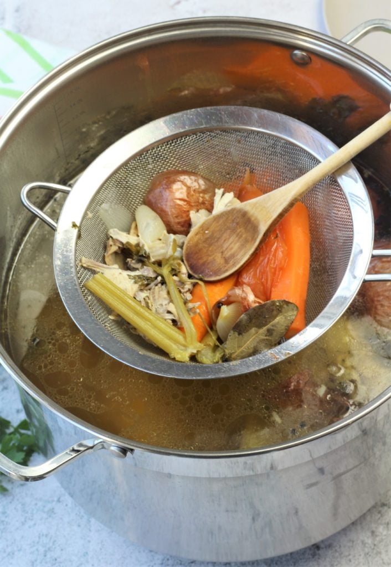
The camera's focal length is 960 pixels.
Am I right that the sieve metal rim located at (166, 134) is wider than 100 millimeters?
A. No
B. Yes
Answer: B
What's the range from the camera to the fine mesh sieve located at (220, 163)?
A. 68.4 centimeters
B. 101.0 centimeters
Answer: A
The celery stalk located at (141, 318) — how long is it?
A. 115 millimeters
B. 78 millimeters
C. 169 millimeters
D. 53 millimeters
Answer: B
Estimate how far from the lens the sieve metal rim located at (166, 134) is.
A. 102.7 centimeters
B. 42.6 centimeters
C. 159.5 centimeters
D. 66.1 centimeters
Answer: D
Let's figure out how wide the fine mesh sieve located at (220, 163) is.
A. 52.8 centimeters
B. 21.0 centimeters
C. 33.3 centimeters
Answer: B
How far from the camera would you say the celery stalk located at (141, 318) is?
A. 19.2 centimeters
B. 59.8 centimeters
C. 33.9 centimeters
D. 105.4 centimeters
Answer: B
